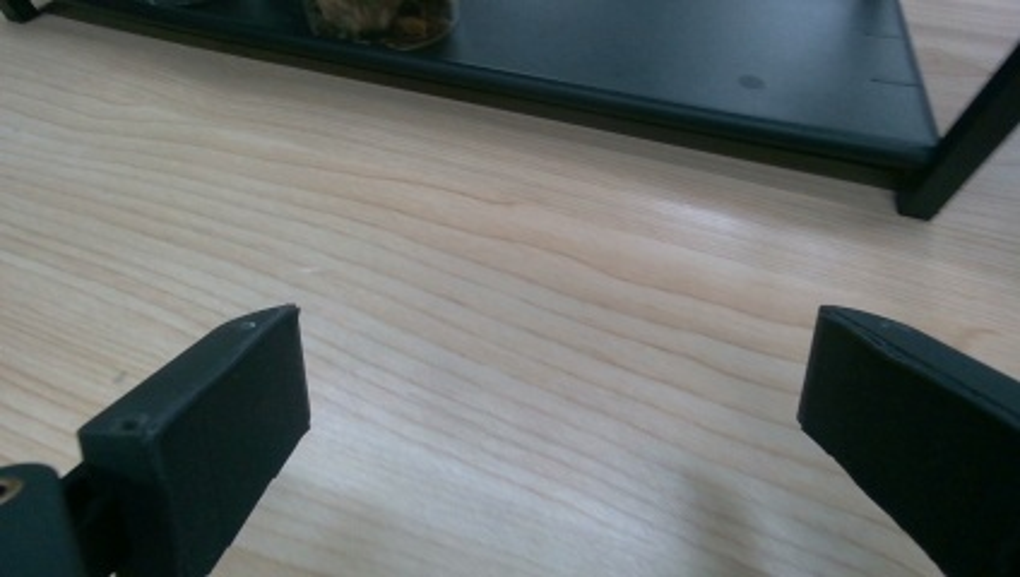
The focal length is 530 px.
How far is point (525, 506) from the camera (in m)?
0.110
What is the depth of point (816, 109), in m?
0.183
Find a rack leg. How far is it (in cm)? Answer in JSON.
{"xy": [963, 145], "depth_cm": 14.6}
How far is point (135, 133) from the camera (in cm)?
19.1
